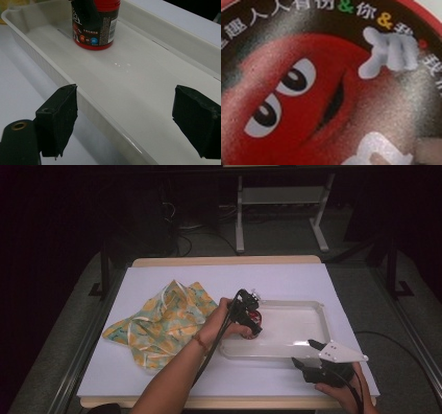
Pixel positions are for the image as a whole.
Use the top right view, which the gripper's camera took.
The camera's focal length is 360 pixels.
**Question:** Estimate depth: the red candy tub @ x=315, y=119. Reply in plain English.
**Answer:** From the viewpoint of this photo, the red candy tub @ x=315, y=119 is 0.067 meters away.

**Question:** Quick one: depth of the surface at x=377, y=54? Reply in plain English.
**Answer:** From the viewpoint of this photo, the surface at x=377, y=54 is 0.069 meters away.

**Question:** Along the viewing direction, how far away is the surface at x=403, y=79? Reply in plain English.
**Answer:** Looking through the camera, the surface at x=403, y=79 is about 0.070 meters away.

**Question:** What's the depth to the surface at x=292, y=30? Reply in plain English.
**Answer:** The distance between the lens and the surface at x=292, y=30 is 0.067 meters.

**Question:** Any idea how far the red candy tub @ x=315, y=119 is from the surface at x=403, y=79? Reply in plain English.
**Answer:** The surface at x=403, y=79 lies at a distance from the red candy tub @ x=315, y=119 of about 0.018 meters.

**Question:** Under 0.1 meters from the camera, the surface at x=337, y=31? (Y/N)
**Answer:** Y

